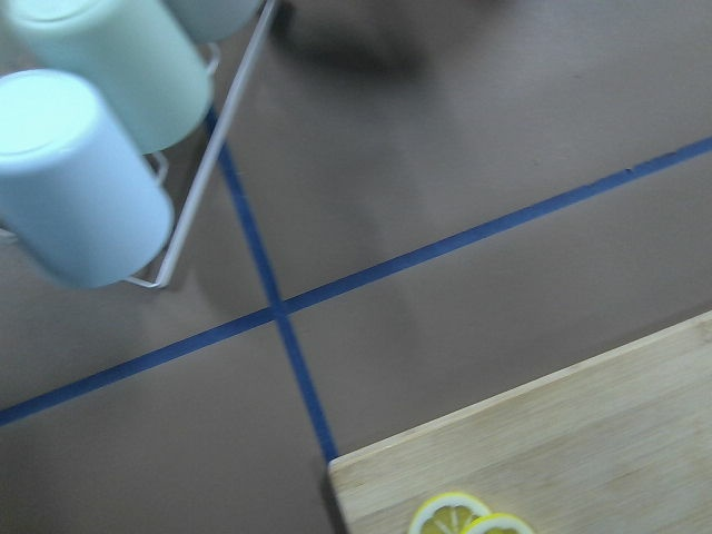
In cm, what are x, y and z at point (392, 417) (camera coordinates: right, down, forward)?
(2.4, 10.0, 35.2)

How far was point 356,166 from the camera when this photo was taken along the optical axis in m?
0.375

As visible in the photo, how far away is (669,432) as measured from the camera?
0.332m

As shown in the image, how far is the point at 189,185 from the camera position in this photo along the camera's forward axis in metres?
0.372

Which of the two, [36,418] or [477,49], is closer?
[36,418]

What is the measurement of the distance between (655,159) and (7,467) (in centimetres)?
50.3

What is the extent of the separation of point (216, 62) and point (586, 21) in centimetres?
27.9

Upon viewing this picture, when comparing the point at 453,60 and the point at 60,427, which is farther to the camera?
the point at 453,60

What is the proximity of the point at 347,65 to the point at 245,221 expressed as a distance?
13.9cm

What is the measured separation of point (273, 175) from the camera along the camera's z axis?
1.227 ft

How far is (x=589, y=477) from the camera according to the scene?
1.096ft

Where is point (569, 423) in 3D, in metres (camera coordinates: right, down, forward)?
(0.139, 0.100, 0.338)

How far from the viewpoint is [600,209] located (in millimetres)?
370

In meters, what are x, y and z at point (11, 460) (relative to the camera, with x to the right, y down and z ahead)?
(-0.234, 0.129, 0.349)

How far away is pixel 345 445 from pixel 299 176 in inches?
7.52

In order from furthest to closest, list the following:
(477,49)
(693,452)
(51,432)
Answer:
(477,49) → (51,432) → (693,452)

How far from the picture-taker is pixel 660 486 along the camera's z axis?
331 mm

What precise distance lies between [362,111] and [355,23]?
0.069m

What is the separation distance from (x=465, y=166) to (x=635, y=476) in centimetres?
23.5

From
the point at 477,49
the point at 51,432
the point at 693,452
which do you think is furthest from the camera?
the point at 477,49

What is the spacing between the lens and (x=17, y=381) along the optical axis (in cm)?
35.6

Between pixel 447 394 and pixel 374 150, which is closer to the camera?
pixel 447 394

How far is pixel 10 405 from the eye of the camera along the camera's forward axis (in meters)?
0.354
